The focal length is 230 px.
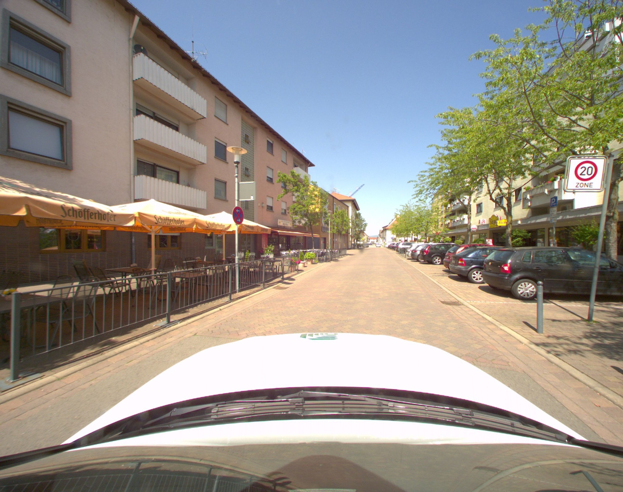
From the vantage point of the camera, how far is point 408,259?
22.1 meters

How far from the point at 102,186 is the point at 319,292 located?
34.5 ft

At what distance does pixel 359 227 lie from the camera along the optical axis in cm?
5230

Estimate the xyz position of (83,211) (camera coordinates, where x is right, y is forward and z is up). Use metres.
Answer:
(-3.80, 3.81, 0.53)

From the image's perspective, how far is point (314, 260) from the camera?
60.0ft

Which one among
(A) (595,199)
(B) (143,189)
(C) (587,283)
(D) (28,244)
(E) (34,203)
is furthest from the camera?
(A) (595,199)

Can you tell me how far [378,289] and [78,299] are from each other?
727 centimetres

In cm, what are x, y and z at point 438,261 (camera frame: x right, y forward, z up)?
(882, 1673, -118)

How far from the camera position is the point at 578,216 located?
12911 millimetres

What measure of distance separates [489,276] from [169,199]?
47.5 feet

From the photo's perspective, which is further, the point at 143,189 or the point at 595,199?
the point at 595,199

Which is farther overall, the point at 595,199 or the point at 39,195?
the point at 595,199

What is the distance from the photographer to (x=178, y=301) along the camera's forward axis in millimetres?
6307

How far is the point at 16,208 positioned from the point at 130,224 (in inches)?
58.7

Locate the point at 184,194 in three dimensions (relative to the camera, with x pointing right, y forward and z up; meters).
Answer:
(-7.41, 13.13, 2.79)

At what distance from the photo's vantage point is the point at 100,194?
1006 centimetres

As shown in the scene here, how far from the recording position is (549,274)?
6.39 metres

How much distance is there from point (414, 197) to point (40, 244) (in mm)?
22918

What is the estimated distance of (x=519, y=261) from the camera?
6.64 meters

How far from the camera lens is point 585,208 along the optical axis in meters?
12.4

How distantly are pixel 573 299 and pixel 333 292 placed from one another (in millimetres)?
6597

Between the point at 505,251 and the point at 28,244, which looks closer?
the point at 505,251

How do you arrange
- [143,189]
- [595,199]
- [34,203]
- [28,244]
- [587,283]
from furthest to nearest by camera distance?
[595,199]
[143,189]
[28,244]
[587,283]
[34,203]
